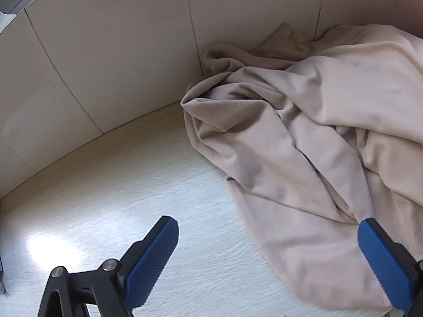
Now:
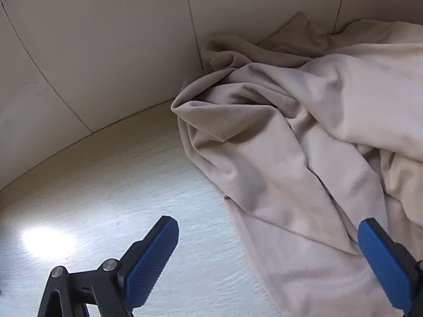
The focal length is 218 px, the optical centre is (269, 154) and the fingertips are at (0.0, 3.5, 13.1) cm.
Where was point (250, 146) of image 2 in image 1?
[247, 135]
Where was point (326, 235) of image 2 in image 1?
[314, 205]
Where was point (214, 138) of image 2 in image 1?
[217, 128]
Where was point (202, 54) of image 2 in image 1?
[203, 62]
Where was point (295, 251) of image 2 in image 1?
[289, 222]
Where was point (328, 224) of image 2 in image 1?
[315, 194]
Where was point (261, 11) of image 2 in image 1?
[252, 24]
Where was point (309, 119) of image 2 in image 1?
[294, 110]
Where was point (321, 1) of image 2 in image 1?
[301, 12]
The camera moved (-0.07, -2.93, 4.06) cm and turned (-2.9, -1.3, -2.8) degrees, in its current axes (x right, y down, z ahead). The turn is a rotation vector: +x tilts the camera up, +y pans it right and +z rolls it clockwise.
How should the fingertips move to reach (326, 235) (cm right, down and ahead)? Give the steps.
In image 1: (314, 205)
Lens distortion: too large to triangulate
Estimated depth ≈ 19.1 cm
Right of the camera ≈ 5.4 cm
Down from the camera ≈ 7.7 cm
From the fingertips = (right, down, depth) − fingertips = (5.4, 7.7, 19.1) − (0.0, 3.5, 13.1) = (5.4, 4.2, 6.0) cm
Between the fingers? no
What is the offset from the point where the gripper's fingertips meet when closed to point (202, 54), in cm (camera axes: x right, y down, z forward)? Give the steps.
In image 1: (203, 62)
Lens distortion: significant, but it mostly cancels in the depth
With the camera's turn undone = (203, 62) rotated by (2.9, 1.3, 2.8) degrees = (212, 46)
Disparity in x = 212 − 202 = 10 px
Pixels from centre = 212 − 269 = -57 px
Depth = (focal length × move right − pixels from centre × move ahead) / disparity = (218 × (-0.07) − (-57) × 4.06) / 10 = (-15.26 − (-231.42)) / 10 = 216.16 / 10 = 21.6 cm
Right of the camera ≈ -7.4 cm
Down from the camera ≈ -11.1 cm
From the fingertips = (right, down, depth) − fingertips = (-7.4, -11.1, 21.6) − (0.0, 3.5, 13.1) = (-7.4, -14.6, 8.5) cm
Between the fingers? no
